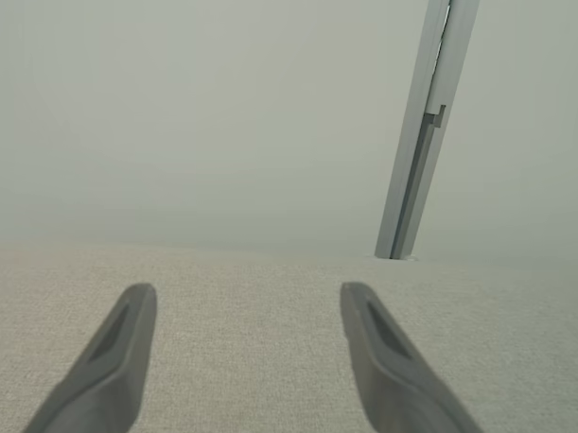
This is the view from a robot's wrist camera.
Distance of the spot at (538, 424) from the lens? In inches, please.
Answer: Approx. 11 in.
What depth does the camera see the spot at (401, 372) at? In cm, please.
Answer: Approx. 8 cm.
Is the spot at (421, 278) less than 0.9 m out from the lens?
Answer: Yes.
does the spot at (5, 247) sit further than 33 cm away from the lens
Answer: Yes.
